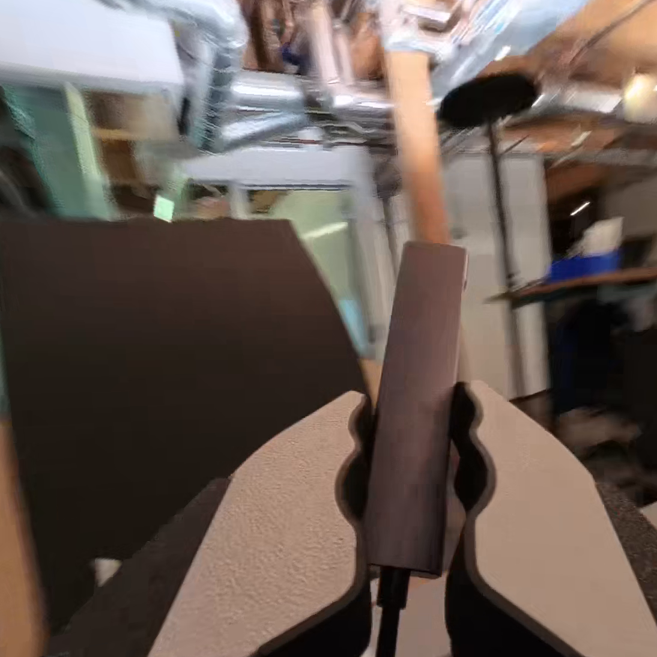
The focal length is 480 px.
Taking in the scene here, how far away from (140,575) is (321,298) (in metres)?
0.482

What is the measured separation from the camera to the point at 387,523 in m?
0.106

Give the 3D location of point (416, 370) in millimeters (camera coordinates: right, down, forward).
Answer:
(25, 13, 132)

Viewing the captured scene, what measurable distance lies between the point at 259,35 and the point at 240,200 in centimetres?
109.9

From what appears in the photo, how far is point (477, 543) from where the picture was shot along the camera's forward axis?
2.80 inches

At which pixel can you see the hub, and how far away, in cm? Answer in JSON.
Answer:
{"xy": [413, 430], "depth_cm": 12.1}

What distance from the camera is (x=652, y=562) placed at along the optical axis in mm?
63

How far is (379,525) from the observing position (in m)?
0.106

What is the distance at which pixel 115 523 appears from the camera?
378 millimetres

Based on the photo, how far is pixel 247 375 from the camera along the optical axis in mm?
473

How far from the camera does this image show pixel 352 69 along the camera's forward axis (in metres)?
3.767

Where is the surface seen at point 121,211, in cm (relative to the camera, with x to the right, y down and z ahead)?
(-197.6, -105.9, 571.0)

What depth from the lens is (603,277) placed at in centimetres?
217.5
